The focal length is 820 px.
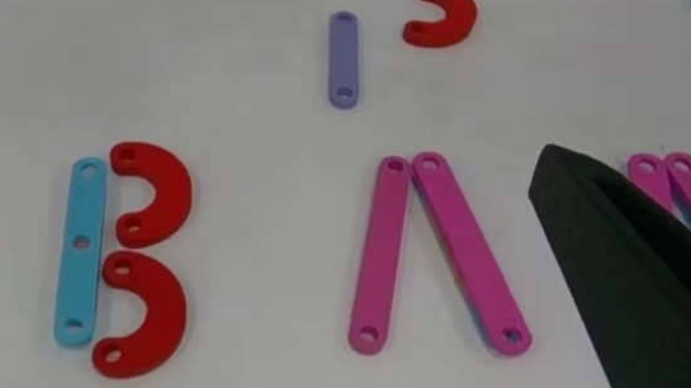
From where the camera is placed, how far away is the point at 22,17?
0.527 meters

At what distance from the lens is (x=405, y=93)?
1.718ft

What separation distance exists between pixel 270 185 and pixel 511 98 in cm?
16.4

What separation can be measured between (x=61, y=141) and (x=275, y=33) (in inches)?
6.39

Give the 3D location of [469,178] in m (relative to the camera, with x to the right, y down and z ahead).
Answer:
(0.066, -0.009, 0.487)

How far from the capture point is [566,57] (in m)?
0.560

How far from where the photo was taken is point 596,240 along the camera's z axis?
4.48 inches

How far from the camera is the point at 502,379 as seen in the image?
1.352 feet

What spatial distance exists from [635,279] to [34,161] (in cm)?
40.9

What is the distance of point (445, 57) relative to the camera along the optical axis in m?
0.548

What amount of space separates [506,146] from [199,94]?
0.601ft

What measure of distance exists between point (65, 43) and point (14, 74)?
42 mm

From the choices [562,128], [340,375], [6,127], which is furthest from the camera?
[562,128]

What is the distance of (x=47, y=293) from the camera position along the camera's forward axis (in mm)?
401

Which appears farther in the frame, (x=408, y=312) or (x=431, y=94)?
(x=431, y=94)

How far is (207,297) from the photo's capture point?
415 mm

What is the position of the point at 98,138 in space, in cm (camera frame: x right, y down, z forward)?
(-14.6, -3.3, 46.8)

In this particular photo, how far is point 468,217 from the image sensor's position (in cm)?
45.8

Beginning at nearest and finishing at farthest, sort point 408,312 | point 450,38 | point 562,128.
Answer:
point 408,312 → point 562,128 → point 450,38

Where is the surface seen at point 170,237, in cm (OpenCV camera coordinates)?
(-9.5, 2.4, 43.3)

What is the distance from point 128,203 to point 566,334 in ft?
0.767

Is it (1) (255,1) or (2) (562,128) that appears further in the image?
(1) (255,1)

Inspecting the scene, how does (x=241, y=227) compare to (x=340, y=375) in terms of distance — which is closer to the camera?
(x=340, y=375)
